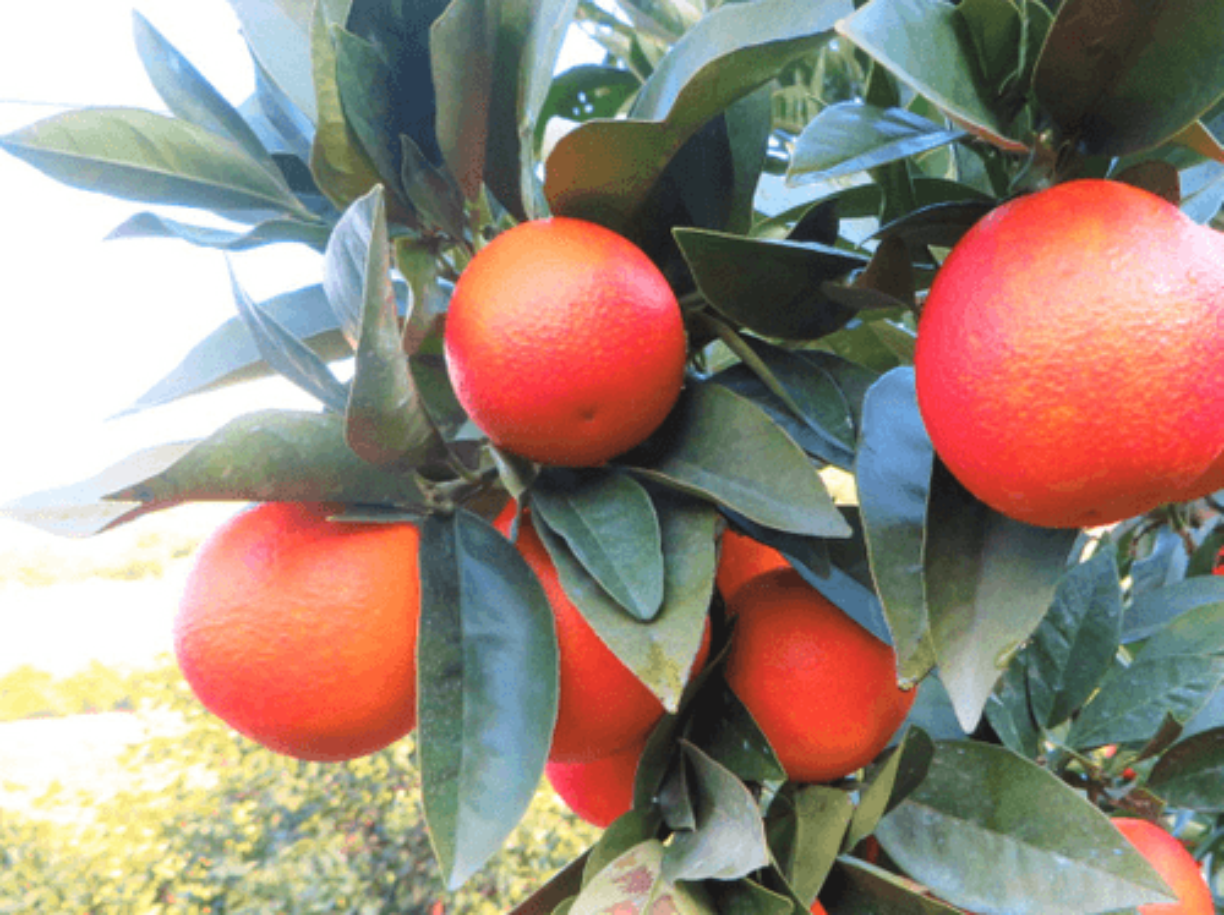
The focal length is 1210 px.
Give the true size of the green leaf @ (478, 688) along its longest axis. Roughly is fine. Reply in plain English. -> Maybe 91 mm.
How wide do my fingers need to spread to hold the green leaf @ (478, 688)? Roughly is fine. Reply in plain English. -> My estimate is 36 mm.
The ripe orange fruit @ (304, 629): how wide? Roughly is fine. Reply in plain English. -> Somewhere near 75 mm.
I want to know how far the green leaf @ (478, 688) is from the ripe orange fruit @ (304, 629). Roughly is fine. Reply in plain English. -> It comes to 52 mm.
